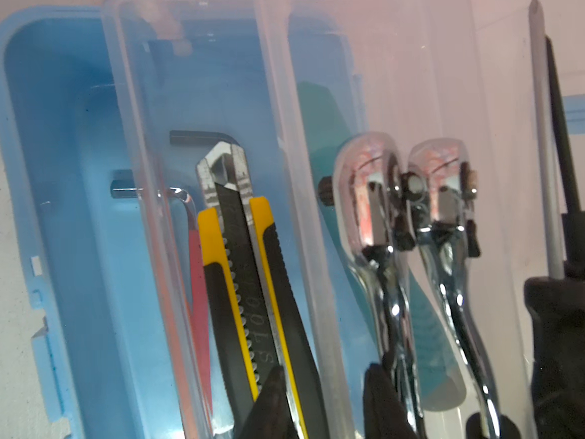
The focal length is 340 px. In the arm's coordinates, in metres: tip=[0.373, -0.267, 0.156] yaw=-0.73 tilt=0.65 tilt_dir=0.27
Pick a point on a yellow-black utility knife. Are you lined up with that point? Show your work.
Yellow-black utility knife: at (255, 317)
Where the gripper would land, going straight down: (318, 391)
Offset right in the picture ≈ -0.011 m
Offset up in the picture ≈ 0.012 m
Picture right, in the arm's axes = (cos(yaw), sin(yaw)) = (cos(-0.73), sin(-0.73)) = (0.745, -0.667)
Picture up, in the arm's axes = (-sin(yaw), cos(yaw)) = (0.667, 0.745)
Move = offset right × picture right + offset up × picture up = -0.011 × (0.745, -0.667) + 0.012 × (0.667, 0.745) = (0.000, 0.016) m
Target = tip + move = (0.373, -0.267) + (0.000, 0.016) = (0.373, -0.251) m
Distance to move = √(0.000² + 0.016²) = 0.016 m
Lined up (within 0.02 m)? 0.016 < 0.02, so yes
